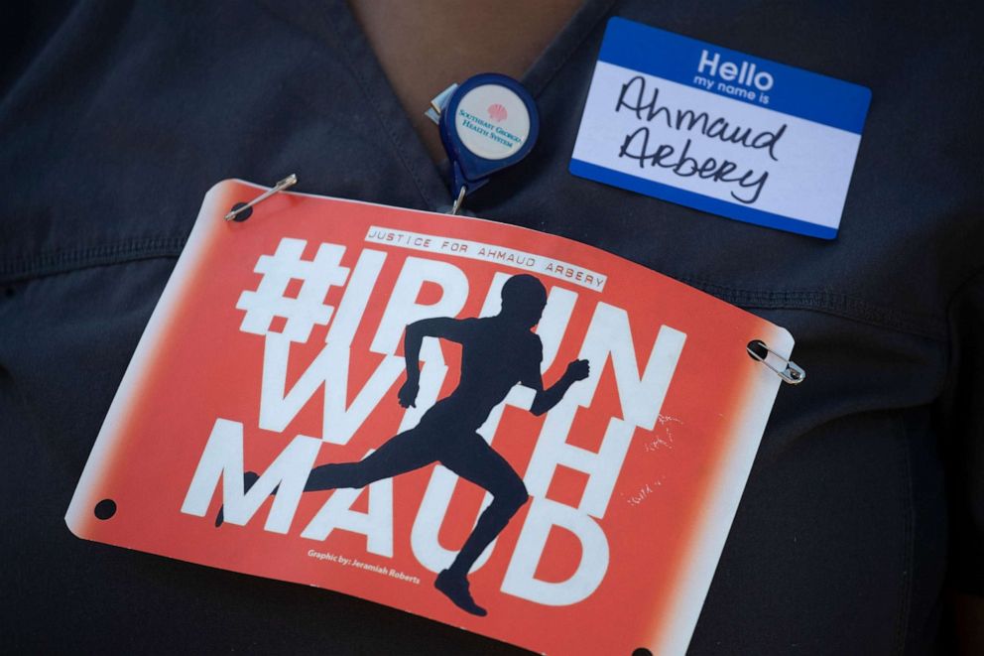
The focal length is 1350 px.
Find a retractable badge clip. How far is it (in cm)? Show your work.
Position in the image: (483, 129)
Opposite edges: (450, 212), (507, 75)
Apparent size = √((507 − 450)² + (212 − 75)²) = 148 px
Physical size ≈ 4.7 cm
Depth = focal length × physical size / apparent size = 1350 × 4.7 / 148 = 42.9 cm
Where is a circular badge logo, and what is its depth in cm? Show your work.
Position in the image: (492, 122)
Opposite edges: (465, 93), (519, 150)
Apparent size = √((519 − 465)² + (150 − 93)²) = 79 px
Physical size ≈ 2.5 cm
Depth = focal length × physical size / apparent size = 1350 × 2.5 / 79 = 42.7 cm
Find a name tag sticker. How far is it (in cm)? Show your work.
Position in the image: (719, 131)
Opposite edges: (588, 92), (853, 167)
Apparent size = √((853 − 588)² + (167 − 92)²) = 275 px
Physical size ≈ 8.8 cm
Depth = focal length × physical size / apparent size = 1350 × 8.8 / 275 = 43.2 cm
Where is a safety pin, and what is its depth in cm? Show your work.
Position in the image: (262, 197)
Opposite edges: (225, 219), (297, 177)
Apparent size = √((297 − 225)² + (219 − 177)²) = 83 px
Physical size ≈ 2.7 cm
Depth = focal length × physical size / apparent size = 1350 × 2.7 / 83 = 43.9 cm
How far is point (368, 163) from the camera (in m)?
0.441
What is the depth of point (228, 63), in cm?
45.9
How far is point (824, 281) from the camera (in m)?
0.417
